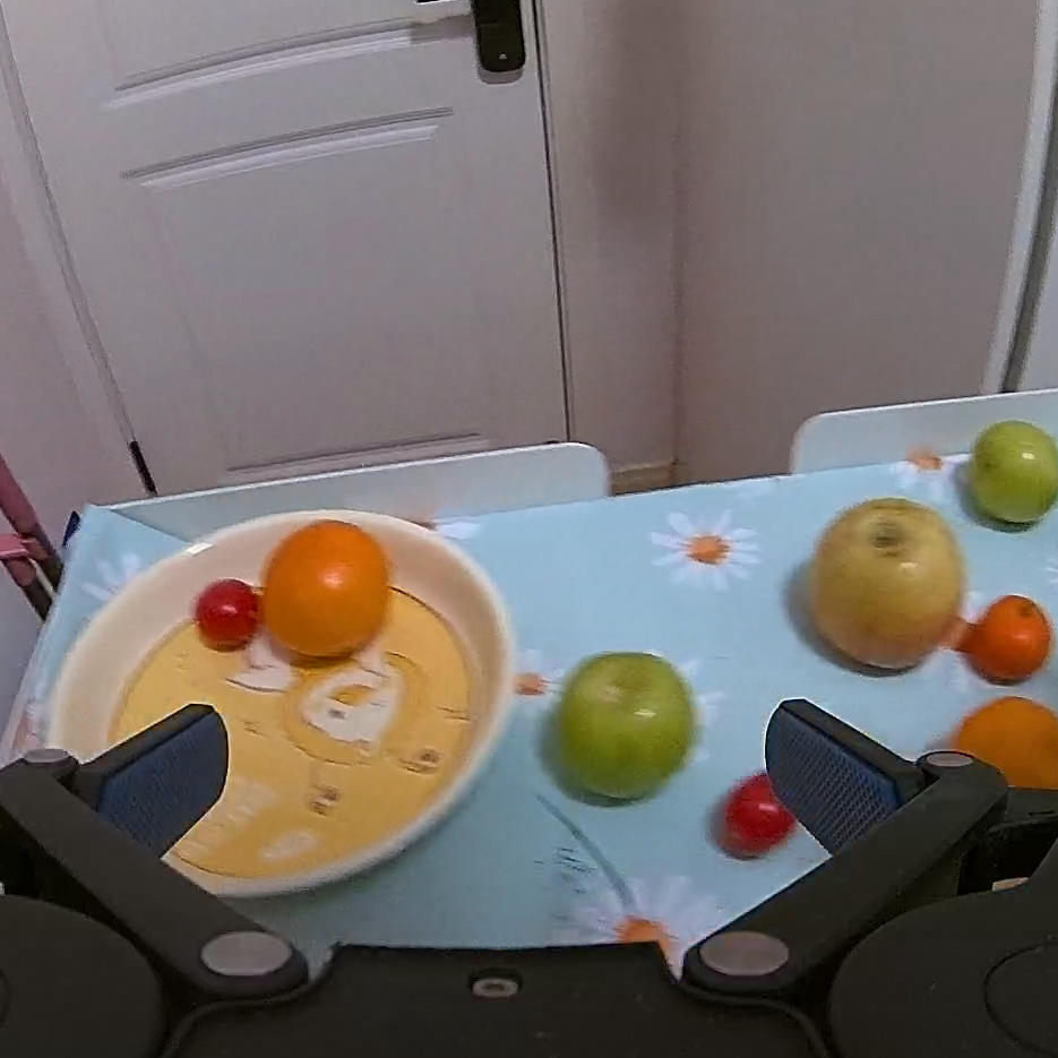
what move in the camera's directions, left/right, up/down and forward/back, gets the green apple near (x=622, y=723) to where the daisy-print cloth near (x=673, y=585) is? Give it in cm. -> 4.0 right, 3.9 up, 10.9 forward
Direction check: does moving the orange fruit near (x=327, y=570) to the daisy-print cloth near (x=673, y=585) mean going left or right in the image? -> right
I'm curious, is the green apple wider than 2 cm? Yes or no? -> Yes.
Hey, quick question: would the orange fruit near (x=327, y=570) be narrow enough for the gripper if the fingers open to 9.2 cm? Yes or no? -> Yes.
